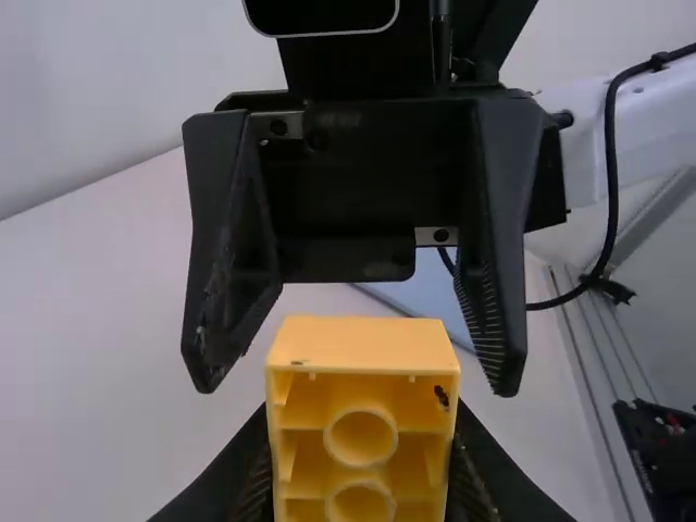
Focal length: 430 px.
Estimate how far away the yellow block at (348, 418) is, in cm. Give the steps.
True span ≈ 3.2 cm
Edges: (268, 418), (456, 418)
Span in the image = 456 - 268 = 188 px
Distance = focal length · true span / span in the image = 430 · 3.2 / 188 = 7.3 cm
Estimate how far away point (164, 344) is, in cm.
36.0
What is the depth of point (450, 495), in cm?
7.5
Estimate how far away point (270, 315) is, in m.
0.442
